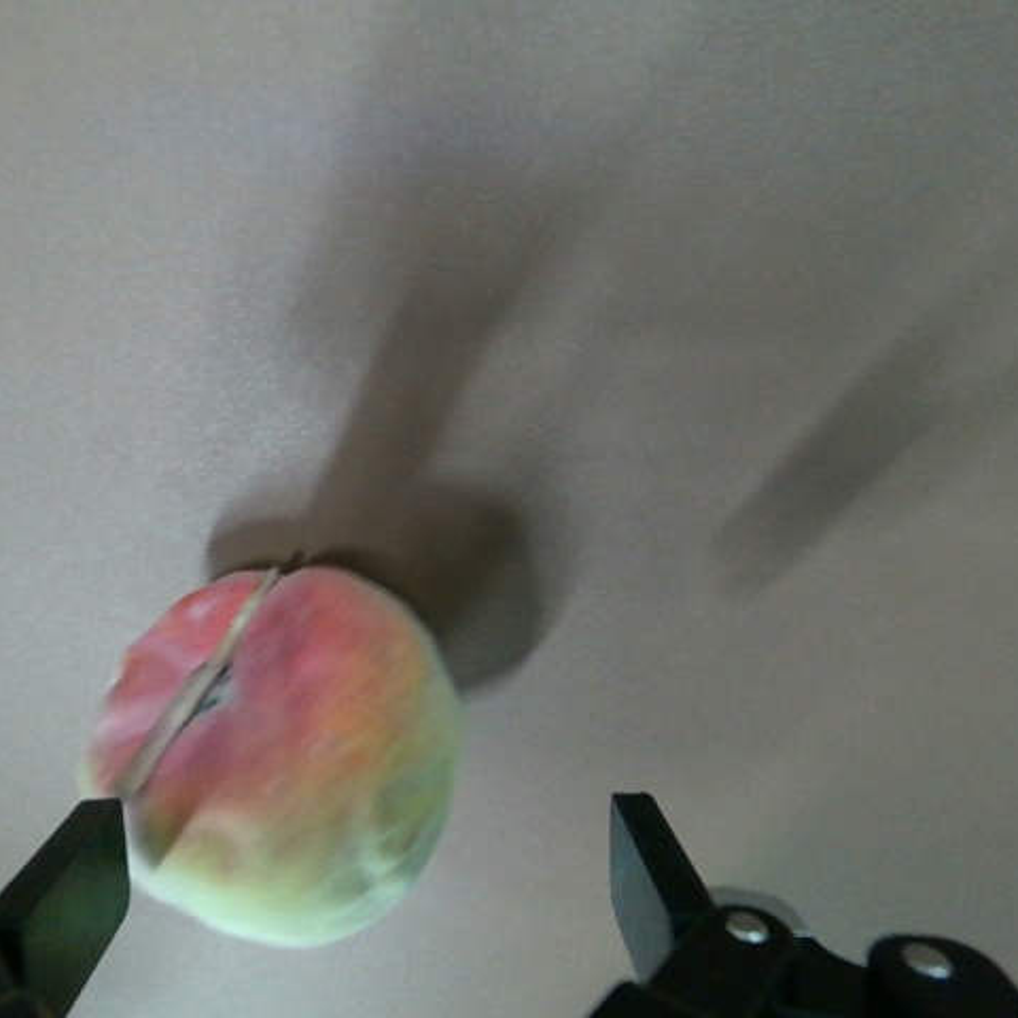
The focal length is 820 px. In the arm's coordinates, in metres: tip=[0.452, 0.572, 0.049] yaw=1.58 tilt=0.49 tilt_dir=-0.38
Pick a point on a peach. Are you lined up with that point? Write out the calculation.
Peach: at (281, 753)
Where the gripper would land: (371, 811)
Offset right in the image ~ -0.013 m
Offset up in the image ~ 0.025 m
Image right, in the arm's axes = (cos(yaw), sin(yaw)) = (cos(1.58), sin(1.58)) = (-0.009, 1.000)
Image up, in the arm's axes = (-sin(yaw), cos(yaw)) = (-1.000, -0.009)
Move = offset right * image right + offset up * image up = -0.013 * (-0.009, 1.000) + 0.025 * (-1.000, -0.009) = (-0.025, -0.013) m
Goal = tip + move = (0.452, 0.572) + (-0.025, -0.013) = (0.427, 0.559) m
Length of the move = sqrt((-0.025)**2 + (-0.013)**2) = 0.028 m
Lined up (within 0.02 m)? 0.028 >= 0.02, so no
